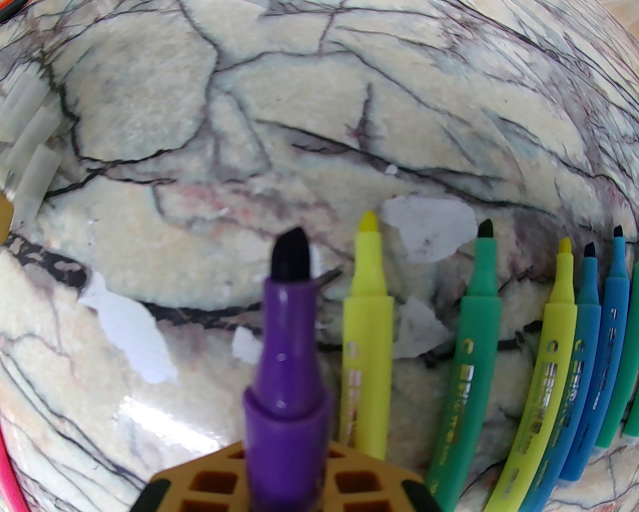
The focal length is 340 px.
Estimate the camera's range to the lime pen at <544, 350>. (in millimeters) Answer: About 90 millimeters from the camera.
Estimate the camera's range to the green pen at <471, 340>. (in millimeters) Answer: About 90 millimeters from the camera.
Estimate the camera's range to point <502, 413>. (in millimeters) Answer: About 95 millimeters from the camera.
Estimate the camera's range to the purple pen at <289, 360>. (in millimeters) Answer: About 61 millimeters from the camera.
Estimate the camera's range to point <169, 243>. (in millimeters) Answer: About 115 millimeters from the camera.
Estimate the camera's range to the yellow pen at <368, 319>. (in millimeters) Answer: About 94 millimeters from the camera.
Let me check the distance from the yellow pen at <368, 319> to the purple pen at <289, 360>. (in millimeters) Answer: It comes to 41 millimeters.
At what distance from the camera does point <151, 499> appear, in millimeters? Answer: Point <151, 499> sits about 51 millimeters away.
